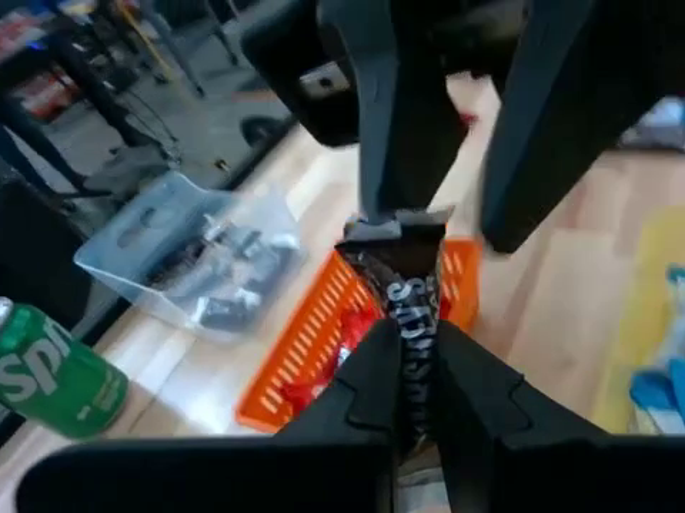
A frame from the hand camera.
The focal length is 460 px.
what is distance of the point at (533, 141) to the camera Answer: 8.6 centimetres
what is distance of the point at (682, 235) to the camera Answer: 23.5 centimetres
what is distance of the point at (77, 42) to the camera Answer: 326.6 centimetres
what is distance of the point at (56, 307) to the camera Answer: 223.7 centimetres
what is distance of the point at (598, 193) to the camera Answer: 35.0 centimetres
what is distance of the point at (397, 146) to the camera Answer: 11.6 centimetres
